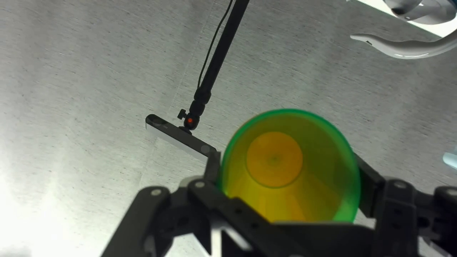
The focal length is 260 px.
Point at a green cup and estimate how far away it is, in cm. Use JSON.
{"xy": [285, 203], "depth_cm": 16.9}
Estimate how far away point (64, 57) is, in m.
1.122
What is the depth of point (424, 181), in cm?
93.0
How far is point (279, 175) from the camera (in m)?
0.175
